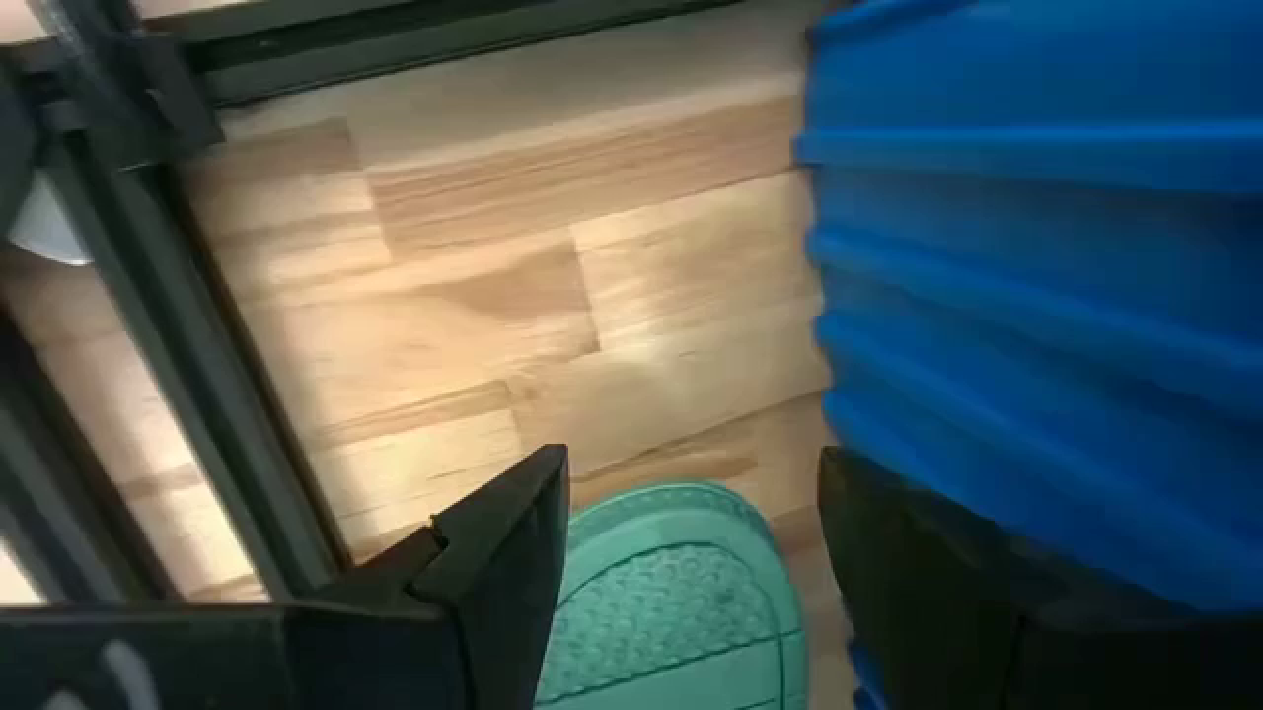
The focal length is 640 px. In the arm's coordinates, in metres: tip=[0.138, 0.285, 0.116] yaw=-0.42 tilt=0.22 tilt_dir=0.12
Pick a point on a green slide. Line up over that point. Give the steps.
Green slide: at (671, 604)
Where the gripper would land: (608, 342)
Offset right in the picture ≈ 0.008 m
Offset up in the picture ≈ -0.057 m
Picture right, in the arm's axes = (cos(yaw), sin(yaw)) = (cos(-0.42), sin(-0.42)) = (0.913, -0.408)
Picture up, in the arm's axes = (-sin(yaw), cos(yaw)) = (0.408, 0.913)
Move = offset right · picture right + offset up · picture up = 0.008 · (0.913, -0.408) + (-0.057) · (0.408, 0.913) = (-0.016, -0.055) m
Goal = tip + move = (0.138, 0.285) + (-0.016, -0.055) = (0.122, 0.230) m
Length of the move = √((-0.016)² + (-0.055)²) = 0.057 m
Lined up before moving (within 0.02 m)? 0.057 ≥ 0.02, so no
